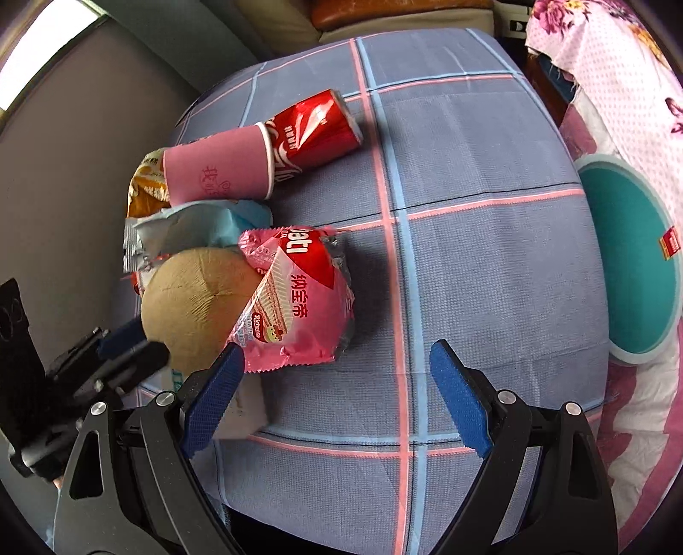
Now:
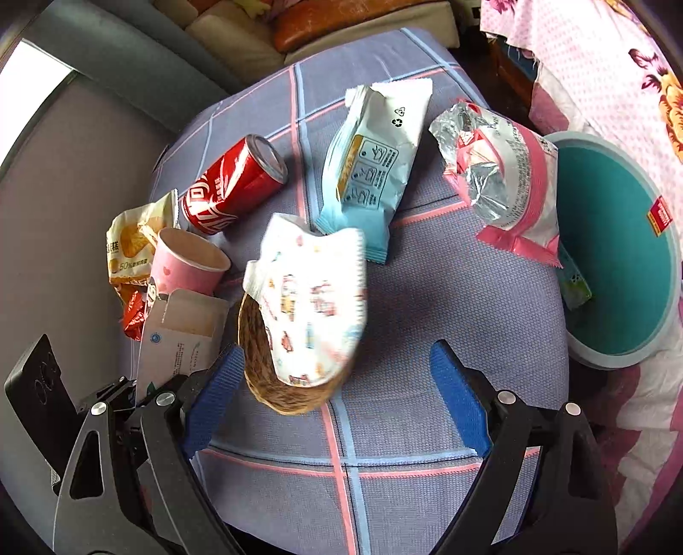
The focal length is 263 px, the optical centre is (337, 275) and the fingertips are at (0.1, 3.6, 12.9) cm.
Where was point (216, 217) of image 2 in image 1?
[282, 166]
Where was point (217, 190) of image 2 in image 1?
[289, 138]
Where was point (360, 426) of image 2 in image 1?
[438, 399]
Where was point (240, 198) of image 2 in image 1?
[312, 152]
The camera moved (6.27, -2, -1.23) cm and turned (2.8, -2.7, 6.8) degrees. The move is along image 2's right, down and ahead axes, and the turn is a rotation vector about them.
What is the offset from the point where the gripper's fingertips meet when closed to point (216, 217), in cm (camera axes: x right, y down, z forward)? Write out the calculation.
Match in image 1: (282, 166)
Lens distortion: too large to triangulate
Estimated depth ≈ 21.2 cm
Right of the camera ≈ -10.8 cm
Down from the camera ≈ -5.2 cm
Offset = (right, down, depth) - fingertips = (-10.8, -5.2, 21.2) - (0.1, 3.6, 12.9) = (-10.9, -8.8, 8.3) cm
Between the fingers? no
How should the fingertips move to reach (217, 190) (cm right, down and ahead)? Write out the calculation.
Match in image 1: (289, 138)
Lens distortion: too large to triangulate
Estimated depth ≈ 20.3 cm
Right of the camera ≈ -10.4 cm
Down from the camera ≈ -7.4 cm
Offset = (right, down, depth) - fingertips = (-10.4, -7.4, 20.3) - (0.1, 3.6, 12.9) = (-10.5, -11.0, 7.4) cm
Between the fingers? no
